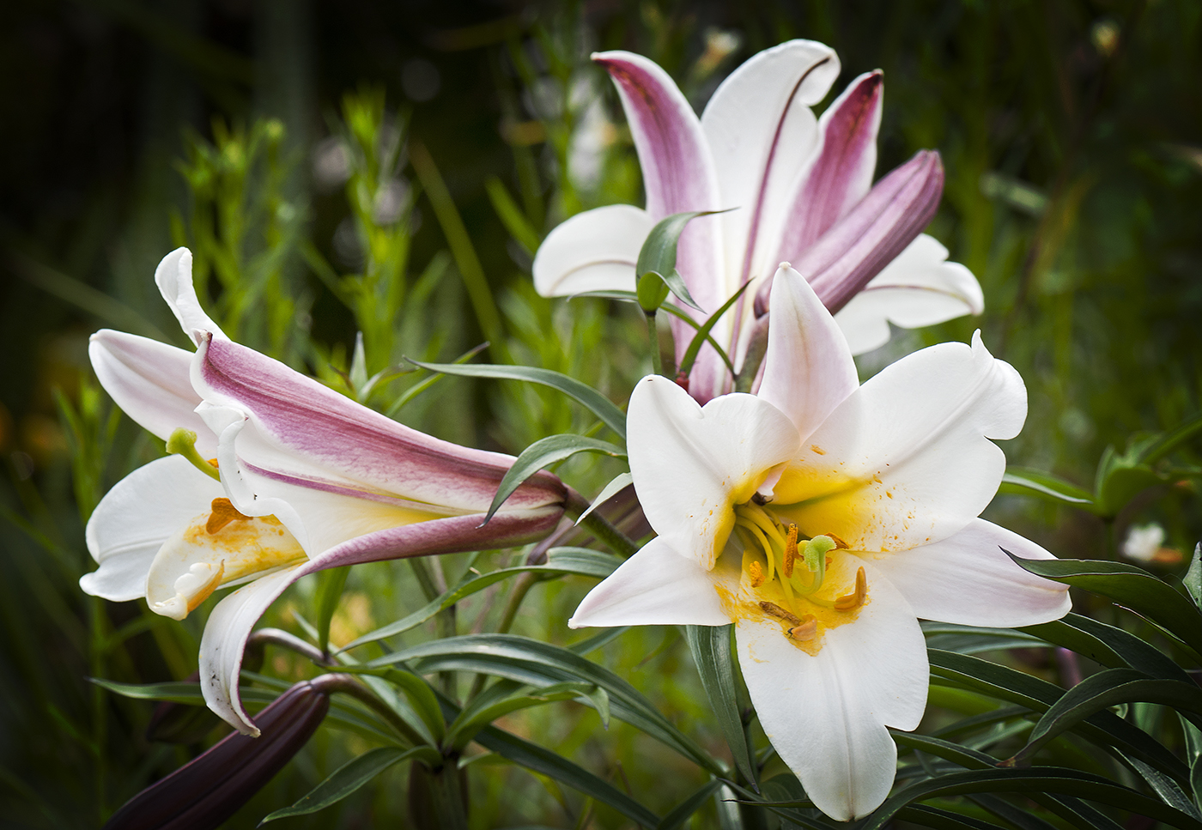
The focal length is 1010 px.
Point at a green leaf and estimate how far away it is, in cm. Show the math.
Position in the image: (544, 674)
Endpoints: (375, 659), (721, 767)
Size in pixels = √((721 − 375)² + (767 − 659)²) = 362 px
Actual size ≈ 11.8 cm
Depth = focal length × actual size / size in pixels = 1010 × 11.8 / 362 = 32.9 cm
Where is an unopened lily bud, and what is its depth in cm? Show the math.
Position in the image: (869, 232)
Endpoints: (759, 313), (941, 165)
Size in pixels = √((941 − 759)² + (313 − 165)²) = 235 px
Actual size ≈ 8.2 cm
Depth = focal length × actual size / size in pixels = 1010 × 8.2 / 235 = 35.2 cm
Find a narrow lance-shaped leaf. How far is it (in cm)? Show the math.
Position in the image: (546, 379)
Endpoints: (406, 358), (625, 415)
Size in pixels = √((625 − 406)² + (415 − 358)²) = 226 px
Actual size ≈ 7.3 cm
Depth = focal length × actual size / size in pixels = 1010 × 7.3 / 226 = 32.6 cm
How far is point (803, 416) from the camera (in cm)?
29.4
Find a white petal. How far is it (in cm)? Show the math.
Position in the image: (839, 698)
Endpoints: (822, 811), (865, 564)
Size in pixels = √((865 − 822)² + (811 − 564)²) = 251 px
Actual size ≈ 6.8 cm
Depth = focal length × actual size / size in pixels = 1010 × 6.8 / 251 = 27.4 cm
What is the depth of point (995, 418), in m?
0.28
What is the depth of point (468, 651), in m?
0.32
